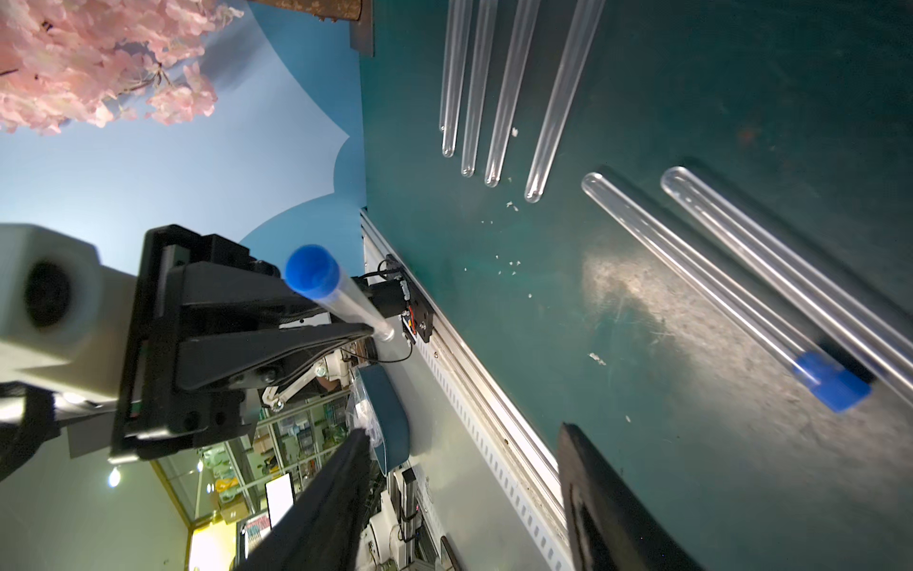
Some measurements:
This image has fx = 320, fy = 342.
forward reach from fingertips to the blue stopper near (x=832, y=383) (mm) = 39
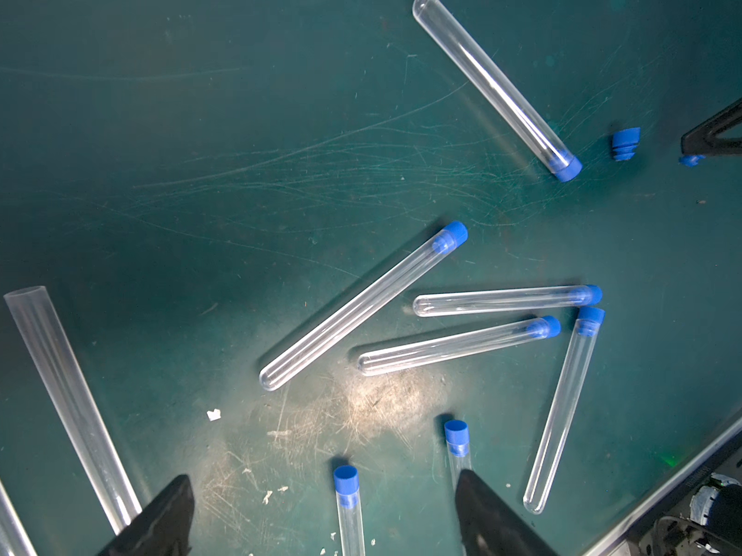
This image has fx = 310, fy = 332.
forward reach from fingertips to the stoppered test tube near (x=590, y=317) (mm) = 148
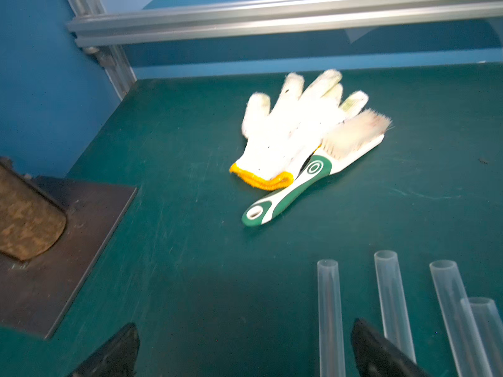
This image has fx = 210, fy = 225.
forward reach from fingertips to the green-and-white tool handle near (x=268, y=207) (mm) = 104
